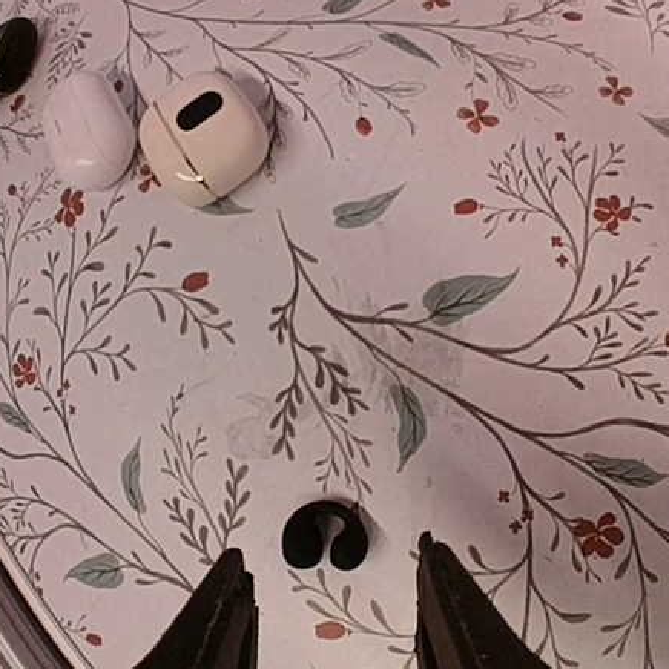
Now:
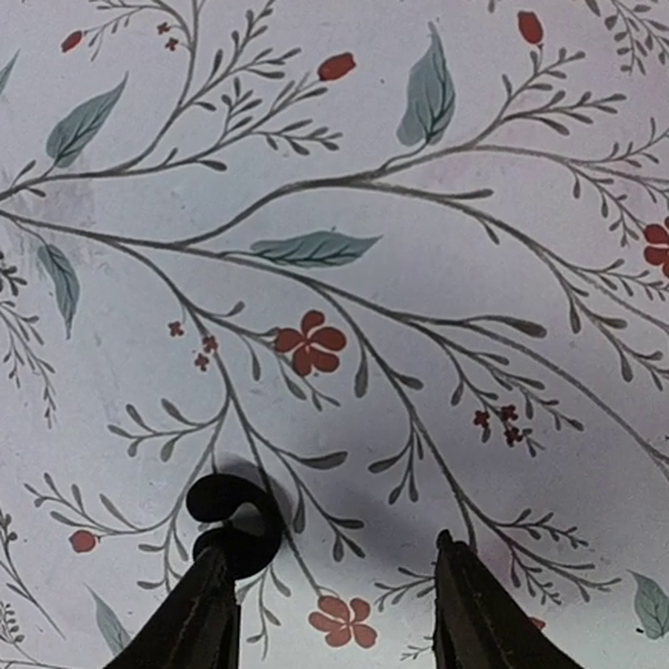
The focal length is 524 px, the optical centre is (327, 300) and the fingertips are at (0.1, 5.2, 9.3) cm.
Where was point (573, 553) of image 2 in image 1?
out of view
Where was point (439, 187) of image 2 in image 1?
out of view
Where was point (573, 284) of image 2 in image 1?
out of view
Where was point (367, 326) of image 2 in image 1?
[640, 533]
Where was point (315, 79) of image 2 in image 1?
[662, 341]
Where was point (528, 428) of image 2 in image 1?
out of view
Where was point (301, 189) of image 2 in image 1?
[631, 424]
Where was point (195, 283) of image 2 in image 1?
[533, 467]
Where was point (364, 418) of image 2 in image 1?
[613, 593]
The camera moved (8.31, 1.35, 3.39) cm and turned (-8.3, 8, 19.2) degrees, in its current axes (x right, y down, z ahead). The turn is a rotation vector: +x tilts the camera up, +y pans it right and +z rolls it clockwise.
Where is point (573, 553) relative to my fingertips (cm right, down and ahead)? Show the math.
Match in image 1: out of view, so can't triangulate
Estimated depth ≈ 10.8 cm
Right of the camera ≈ 6.0 cm
Down from the camera ≈ 6.2 cm
Offset = (right, down, depth) - fingertips = (6.0, 6.2, 10.8) - (0.1, 5.2, 9.3) = (5.9, 1.0, 1.5) cm
Between the fingers? no
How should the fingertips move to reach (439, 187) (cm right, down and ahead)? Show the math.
Match in image 1: out of view, so can't triangulate
Estimated depth ≈ 11.4 cm
Right of the camera = (x - centre x) * depth / focal length = (439 - 327) * 11.4 / 524 = 2.4 cm
Down from the camera = (y - centre y) * depth / focal length = (187 - 300) * 11.4 / 524 = -2.5 cm
Offset = (right, down, depth) - fingertips = (2.4, -2.5, 11.4) - (0.1, 5.2, 9.3) = (2.3, -7.7, 2.1) cm
Between the fingers? no
